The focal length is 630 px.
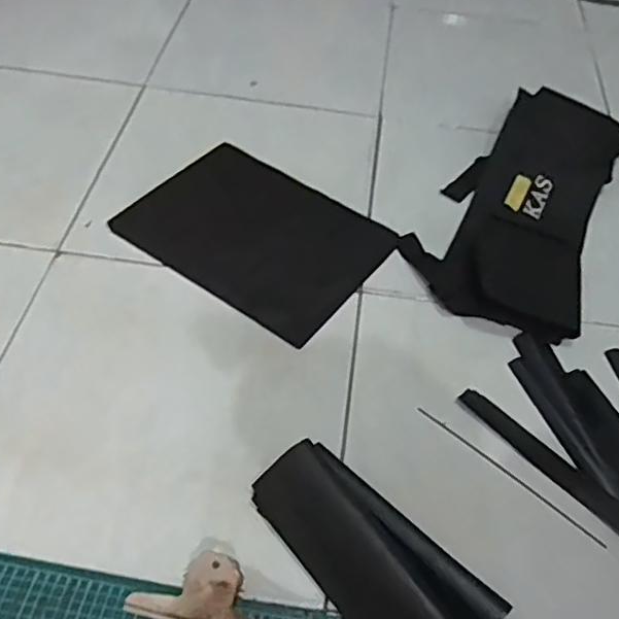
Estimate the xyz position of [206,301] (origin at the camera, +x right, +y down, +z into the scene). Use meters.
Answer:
(-0.129, -0.009, 0.792)

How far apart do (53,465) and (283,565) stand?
260 millimetres

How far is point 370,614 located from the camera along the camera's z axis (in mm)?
546

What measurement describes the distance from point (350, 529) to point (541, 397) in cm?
29.5

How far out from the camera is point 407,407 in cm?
70.6

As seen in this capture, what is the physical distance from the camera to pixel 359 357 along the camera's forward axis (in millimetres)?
745

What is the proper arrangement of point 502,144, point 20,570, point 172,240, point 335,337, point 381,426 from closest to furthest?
1. point 20,570
2. point 381,426
3. point 335,337
4. point 172,240
5. point 502,144

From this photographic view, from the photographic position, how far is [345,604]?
1.827 ft

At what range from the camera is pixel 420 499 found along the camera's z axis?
24.96 inches

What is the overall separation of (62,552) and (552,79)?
1117 mm

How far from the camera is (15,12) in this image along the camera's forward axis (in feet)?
4.247

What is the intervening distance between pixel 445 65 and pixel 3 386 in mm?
994

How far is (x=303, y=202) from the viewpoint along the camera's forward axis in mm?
908

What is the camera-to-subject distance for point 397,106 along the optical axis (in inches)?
44.11

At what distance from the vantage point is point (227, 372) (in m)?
0.718

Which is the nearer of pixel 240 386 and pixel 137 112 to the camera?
pixel 240 386

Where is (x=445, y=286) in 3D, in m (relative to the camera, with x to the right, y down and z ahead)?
(0.175, -0.028, 0.809)

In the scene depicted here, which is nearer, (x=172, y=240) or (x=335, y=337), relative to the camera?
(x=335, y=337)

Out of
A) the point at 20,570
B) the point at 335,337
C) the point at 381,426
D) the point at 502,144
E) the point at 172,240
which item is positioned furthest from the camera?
the point at 502,144

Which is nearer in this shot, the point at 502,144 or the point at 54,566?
the point at 54,566

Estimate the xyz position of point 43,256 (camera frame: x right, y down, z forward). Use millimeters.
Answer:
(-344, -67, 830)

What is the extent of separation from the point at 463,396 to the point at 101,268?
1.589 ft

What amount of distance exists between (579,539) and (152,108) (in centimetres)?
85.6
